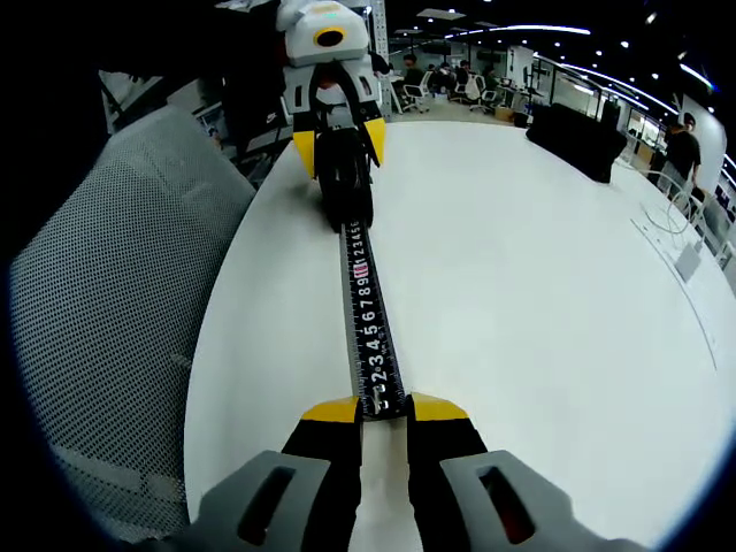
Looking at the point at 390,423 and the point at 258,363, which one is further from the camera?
the point at 258,363

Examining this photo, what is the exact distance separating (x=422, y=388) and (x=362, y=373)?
0.113 ft

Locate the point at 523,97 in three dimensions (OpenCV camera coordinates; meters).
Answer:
(2.726, -3.460, 2.926)

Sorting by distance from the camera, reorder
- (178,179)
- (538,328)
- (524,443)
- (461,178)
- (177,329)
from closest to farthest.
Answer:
(524,443)
(538,328)
(177,329)
(178,179)
(461,178)

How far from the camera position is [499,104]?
3241 millimetres

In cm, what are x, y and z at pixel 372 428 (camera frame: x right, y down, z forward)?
(-0.3, 7.8, 11.5)

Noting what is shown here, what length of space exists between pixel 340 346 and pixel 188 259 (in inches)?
7.72

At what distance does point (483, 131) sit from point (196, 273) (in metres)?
0.597

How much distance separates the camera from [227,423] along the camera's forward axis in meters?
0.115

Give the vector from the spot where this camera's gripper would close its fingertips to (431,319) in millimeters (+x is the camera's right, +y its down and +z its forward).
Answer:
(31, -38, 30)

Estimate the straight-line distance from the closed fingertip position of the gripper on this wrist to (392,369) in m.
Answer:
0.015

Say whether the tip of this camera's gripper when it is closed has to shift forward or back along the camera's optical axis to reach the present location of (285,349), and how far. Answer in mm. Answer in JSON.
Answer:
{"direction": "forward", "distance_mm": 24}

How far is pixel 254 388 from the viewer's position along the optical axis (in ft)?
0.432

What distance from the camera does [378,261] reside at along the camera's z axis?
19.3cm

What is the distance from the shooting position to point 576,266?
0.562 feet

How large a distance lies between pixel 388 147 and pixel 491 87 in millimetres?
4817

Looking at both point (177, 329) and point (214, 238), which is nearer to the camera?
point (177, 329)

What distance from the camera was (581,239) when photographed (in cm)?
19.3

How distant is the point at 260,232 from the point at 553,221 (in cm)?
32.4

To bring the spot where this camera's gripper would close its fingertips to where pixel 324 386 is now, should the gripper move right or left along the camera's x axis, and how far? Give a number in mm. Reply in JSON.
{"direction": "left", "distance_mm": 35}

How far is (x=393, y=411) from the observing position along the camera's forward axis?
0.111 meters

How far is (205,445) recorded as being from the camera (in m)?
0.103

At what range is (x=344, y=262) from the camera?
18.9cm

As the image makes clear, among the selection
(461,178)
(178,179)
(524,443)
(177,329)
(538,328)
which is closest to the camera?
(524,443)

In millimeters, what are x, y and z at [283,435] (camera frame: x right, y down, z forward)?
(-54, 87, 112)

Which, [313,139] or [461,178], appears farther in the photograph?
[461,178]

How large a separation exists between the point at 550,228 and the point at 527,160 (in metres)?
0.215
